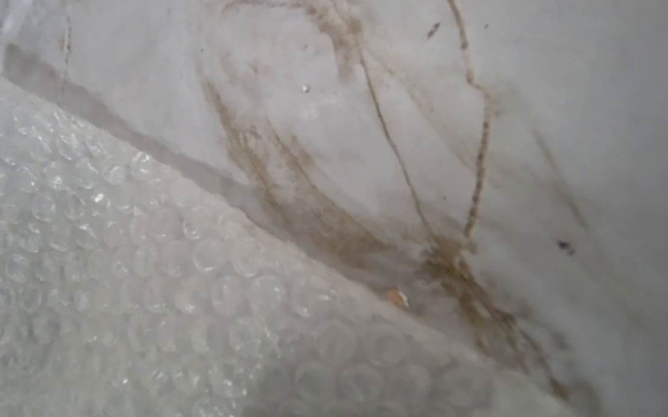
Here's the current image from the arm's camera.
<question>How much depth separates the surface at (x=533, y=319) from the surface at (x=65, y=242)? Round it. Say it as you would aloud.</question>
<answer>three centimetres</answer>
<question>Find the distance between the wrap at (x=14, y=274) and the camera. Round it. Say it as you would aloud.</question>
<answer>thirteen centimetres</answer>
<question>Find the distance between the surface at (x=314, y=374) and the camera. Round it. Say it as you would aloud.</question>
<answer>ten centimetres</answer>
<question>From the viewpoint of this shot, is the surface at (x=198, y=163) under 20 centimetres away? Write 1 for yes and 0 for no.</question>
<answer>1</answer>
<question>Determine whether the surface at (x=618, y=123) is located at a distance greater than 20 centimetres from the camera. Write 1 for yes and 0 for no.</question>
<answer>0</answer>
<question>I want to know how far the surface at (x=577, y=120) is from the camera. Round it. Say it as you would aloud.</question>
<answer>ten centimetres</answer>
